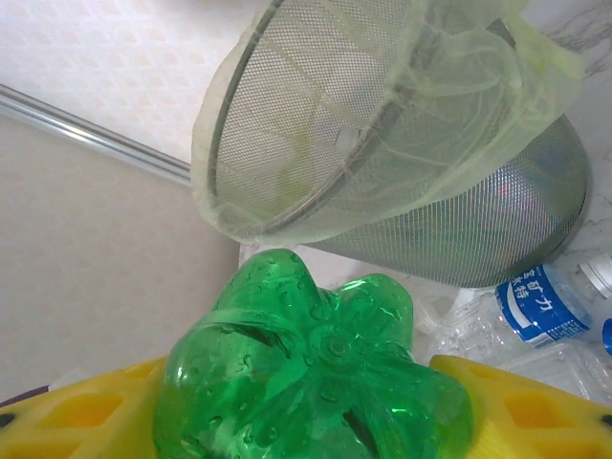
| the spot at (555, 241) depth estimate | 34 centimetres |
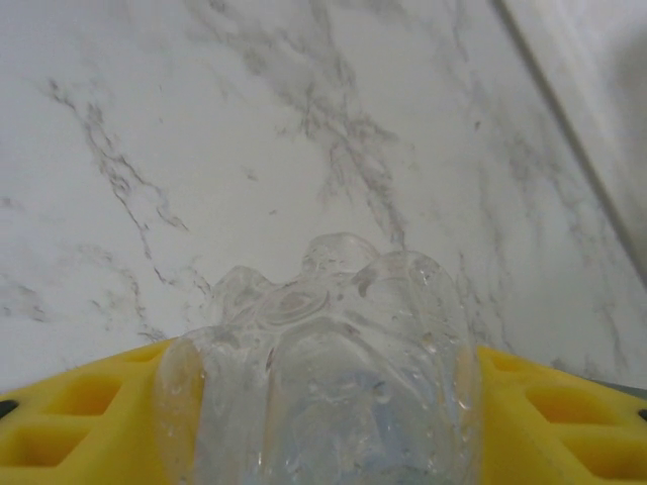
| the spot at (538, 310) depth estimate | 36 centimetres |
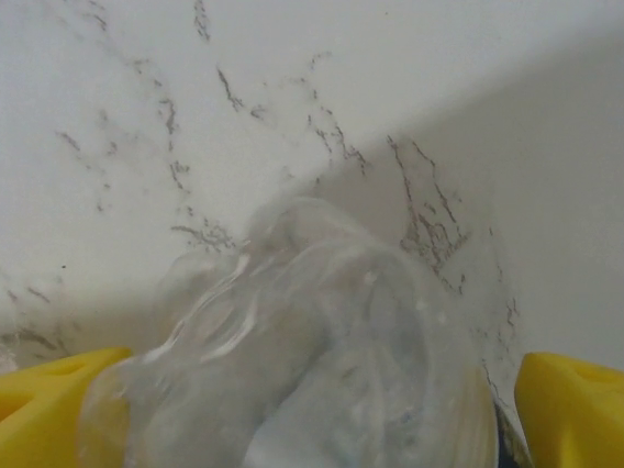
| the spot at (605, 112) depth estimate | 12 centimetres |
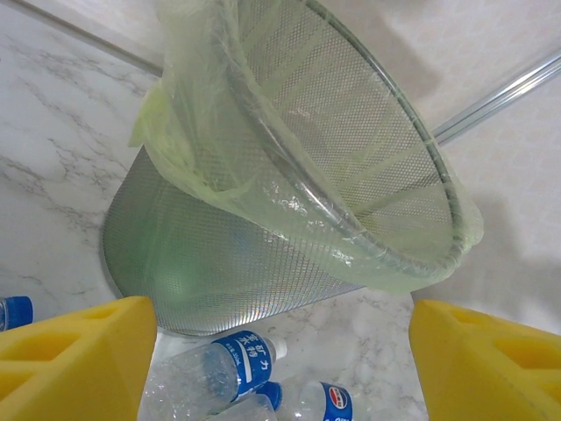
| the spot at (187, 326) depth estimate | 34 centimetres |
